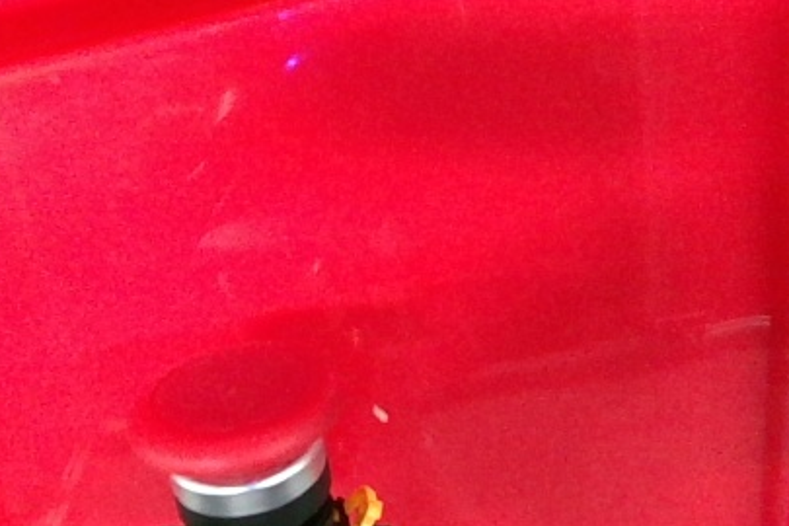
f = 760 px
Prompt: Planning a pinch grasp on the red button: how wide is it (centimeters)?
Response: That'd be about 3.6cm.

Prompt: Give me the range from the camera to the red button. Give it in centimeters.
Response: 13.0cm or so.

